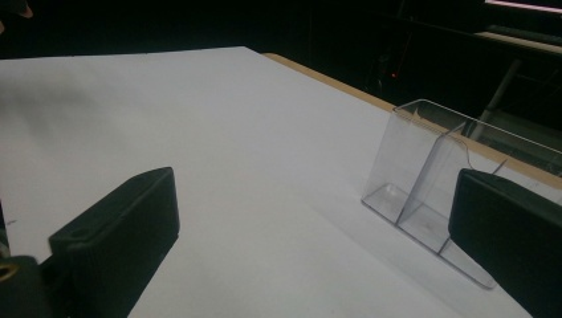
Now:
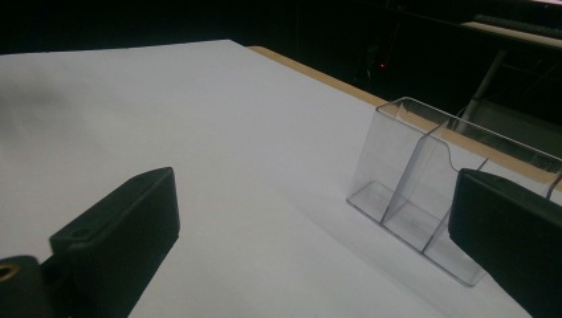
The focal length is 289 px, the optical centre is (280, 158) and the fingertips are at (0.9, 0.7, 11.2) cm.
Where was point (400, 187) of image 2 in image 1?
[415, 190]
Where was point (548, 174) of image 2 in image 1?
[561, 180]
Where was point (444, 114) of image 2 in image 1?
[461, 116]
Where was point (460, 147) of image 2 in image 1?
[475, 153]
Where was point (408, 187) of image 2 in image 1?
[423, 190]
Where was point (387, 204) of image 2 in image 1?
[402, 206]
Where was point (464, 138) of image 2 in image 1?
[479, 145]
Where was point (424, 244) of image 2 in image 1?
[440, 246]
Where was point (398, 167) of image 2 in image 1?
[413, 169]
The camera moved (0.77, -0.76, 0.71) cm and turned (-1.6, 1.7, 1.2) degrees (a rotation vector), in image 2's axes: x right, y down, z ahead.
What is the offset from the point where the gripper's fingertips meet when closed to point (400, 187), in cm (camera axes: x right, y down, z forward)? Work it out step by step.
Match in image 1: (415, 190)
Lens distortion: small
Corrected for the turn = (415, 190) rotated by (1.6, -1.7, -1.2) degrees = (405, 179)
Shift in y = 179 - 187 = -8 px, too small to triangulate
Depth by eye ≈ 23.9 cm
Right of the camera = (x - centre x) * depth / focal length = (400 - 280) * 23.9 / 289 = 9.9 cm
Down from the camera = (y - centre y) * depth / focal length = (187 - 158) * 23.9 / 289 = 2.4 cm
Offset = (right, down, depth) - fingertips = (9.9, 2.4, 23.9) - (0.9, 0.7, 11.2) = (9.0, 1.7, 12.7) cm
Would closing now pinch that exact spot? no
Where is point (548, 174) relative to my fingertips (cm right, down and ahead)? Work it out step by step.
Match in image 1: (561, 180)
Lens distortion: small
Corrected for the turn = (561, 180) rotated by (1.6, -1.7, -1.2) degrees = (545, 166)
Shift in y = 166 - 174 = -8 px, too small to triangulate
Depth by eye ≈ 20.6 cm
Right of the camera = (x - centre x) * depth / focal length = (548 - 280) * 20.6 / 289 = 19.1 cm
Down from the camera = (y - centre y) * depth / focal length = (174 - 158) * 20.6 / 289 = 1.1 cm
Offset = (right, down, depth) - fingertips = (19.1, 1.1, 20.6) - (0.9, 0.7, 11.2) = (18.2, 0.4, 9.4) cm
Would closing now pinch that exact spot? no
